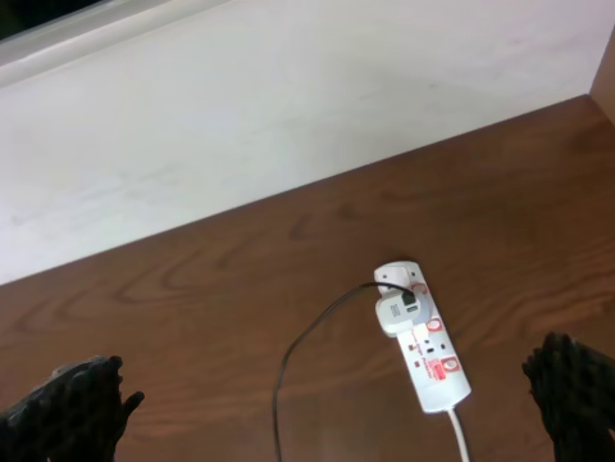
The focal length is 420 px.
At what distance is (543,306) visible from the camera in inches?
22.22

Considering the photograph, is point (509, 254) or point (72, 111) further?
point (509, 254)

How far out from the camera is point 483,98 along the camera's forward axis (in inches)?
26.44

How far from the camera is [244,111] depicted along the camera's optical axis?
601 millimetres

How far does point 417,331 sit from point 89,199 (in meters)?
0.55

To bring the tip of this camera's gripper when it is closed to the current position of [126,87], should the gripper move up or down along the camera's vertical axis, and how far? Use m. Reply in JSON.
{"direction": "up", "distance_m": 0.219}

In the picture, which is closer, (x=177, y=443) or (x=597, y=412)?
(x=597, y=412)

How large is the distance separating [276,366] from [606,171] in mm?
592

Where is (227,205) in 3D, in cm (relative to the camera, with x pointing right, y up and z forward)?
(-14.6, 4.6, 76.5)

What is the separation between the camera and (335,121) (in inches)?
25.60

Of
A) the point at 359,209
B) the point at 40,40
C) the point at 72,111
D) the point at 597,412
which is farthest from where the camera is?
the point at 359,209

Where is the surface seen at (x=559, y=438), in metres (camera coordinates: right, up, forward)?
(0.051, -0.042, 0.084)

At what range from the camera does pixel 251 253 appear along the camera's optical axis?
2.357 ft

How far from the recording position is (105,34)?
1.572 feet

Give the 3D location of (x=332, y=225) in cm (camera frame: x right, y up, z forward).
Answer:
(4.3, 1.0, 70.7)

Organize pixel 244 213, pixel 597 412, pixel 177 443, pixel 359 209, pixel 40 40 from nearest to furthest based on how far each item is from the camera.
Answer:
pixel 597 412, pixel 40 40, pixel 177 443, pixel 359 209, pixel 244 213

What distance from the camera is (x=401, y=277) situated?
599 mm

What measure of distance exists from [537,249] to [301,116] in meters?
0.40

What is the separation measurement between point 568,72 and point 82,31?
70.6cm

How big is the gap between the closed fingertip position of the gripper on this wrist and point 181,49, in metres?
0.51

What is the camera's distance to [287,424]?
56.8cm

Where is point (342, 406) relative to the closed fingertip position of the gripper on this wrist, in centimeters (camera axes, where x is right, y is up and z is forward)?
(4.7, -20.2, 46.7)

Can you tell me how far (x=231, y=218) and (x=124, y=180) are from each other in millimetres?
191

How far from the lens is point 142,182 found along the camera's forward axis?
0.68 metres

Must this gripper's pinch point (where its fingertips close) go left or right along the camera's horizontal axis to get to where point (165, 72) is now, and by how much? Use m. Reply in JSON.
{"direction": "left", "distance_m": 0.182}

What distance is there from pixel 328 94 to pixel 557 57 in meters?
0.36
